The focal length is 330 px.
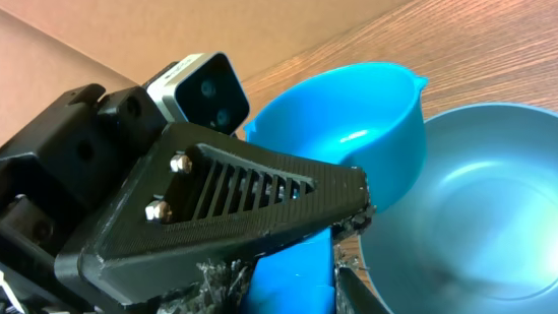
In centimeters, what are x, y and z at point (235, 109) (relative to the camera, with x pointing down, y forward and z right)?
(-2.7, 18.6, -2.4)

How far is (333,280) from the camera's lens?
0.08 meters

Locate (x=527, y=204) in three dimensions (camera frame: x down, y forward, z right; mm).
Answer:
(36, 242, 188)

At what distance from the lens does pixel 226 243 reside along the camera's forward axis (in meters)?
0.09

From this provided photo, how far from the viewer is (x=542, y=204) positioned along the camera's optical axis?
234 mm

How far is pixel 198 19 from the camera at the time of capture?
0.56 metres

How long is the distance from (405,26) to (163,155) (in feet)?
1.41

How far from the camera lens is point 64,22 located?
0.62 metres

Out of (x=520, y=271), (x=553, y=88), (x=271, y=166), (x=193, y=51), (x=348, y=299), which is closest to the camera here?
(x=348, y=299)

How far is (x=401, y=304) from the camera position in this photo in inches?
9.22

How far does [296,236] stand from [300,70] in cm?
51.6

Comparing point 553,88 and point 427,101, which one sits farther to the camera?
point 427,101

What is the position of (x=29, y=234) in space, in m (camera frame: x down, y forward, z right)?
(0.021, 0.090, -0.067)

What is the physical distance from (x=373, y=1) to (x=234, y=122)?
38.1 cm

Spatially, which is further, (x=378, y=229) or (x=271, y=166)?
(x=378, y=229)

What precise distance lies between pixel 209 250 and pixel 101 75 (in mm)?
843

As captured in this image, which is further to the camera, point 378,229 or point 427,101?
point 427,101

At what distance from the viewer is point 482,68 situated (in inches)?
13.61

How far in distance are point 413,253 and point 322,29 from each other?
38.9cm

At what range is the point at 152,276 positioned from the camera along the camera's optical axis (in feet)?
0.29

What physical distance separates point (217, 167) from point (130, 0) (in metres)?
0.54

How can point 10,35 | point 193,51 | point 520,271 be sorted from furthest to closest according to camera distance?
point 10,35 → point 193,51 → point 520,271

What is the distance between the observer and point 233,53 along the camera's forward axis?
62.7cm
